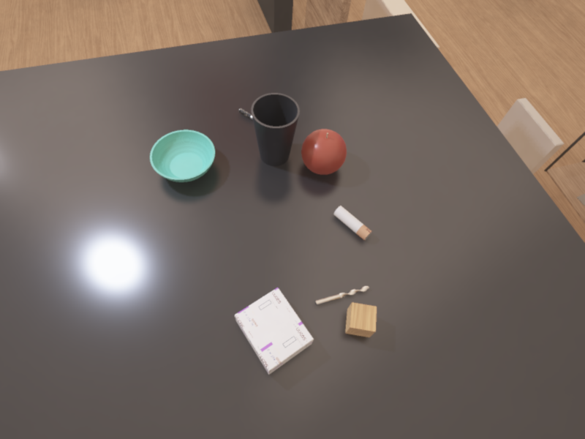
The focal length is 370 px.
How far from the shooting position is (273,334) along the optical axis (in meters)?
0.480

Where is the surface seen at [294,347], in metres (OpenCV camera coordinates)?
(0.002, 0.162, 0.474)

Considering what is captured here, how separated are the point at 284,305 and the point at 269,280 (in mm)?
60

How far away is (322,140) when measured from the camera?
1.960 ft

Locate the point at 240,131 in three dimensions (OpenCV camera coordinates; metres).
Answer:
(-0.097, -0.163, 0.689)

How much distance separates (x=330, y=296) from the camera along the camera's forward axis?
0.535 m

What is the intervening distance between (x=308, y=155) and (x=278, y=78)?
25.1 centimetres

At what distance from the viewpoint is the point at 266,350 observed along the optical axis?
470 mm

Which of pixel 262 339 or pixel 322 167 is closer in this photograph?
pixel 262 339

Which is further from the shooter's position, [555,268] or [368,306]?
[555,268]

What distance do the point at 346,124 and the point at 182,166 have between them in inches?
12.34

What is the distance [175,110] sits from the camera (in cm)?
70.7

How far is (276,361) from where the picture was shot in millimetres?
464

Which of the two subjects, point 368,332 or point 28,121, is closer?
point 368,332

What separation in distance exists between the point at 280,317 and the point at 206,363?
113mm

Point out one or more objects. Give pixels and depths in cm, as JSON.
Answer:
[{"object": "bowl", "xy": [182, 155], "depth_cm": 64.9}, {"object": "box", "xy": [273, 330], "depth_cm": 48.3}, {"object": "cup", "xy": [275, 137], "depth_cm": 57.6}, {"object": "battery", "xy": [352, 222], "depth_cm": 58.5}]

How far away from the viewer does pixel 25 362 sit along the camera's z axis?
0.477 metres

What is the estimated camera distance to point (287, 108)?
60.5 cm
